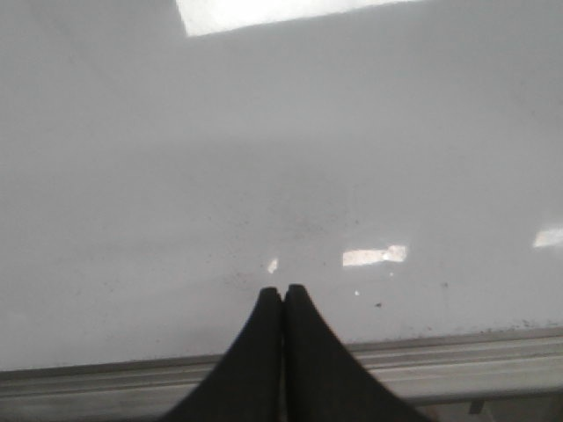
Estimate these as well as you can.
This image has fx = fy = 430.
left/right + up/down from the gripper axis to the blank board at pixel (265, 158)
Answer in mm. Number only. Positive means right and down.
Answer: [-7, -31]
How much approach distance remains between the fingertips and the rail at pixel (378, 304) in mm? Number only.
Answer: 31
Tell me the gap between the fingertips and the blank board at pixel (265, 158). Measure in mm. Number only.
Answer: 61
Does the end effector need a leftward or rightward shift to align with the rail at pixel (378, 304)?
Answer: right
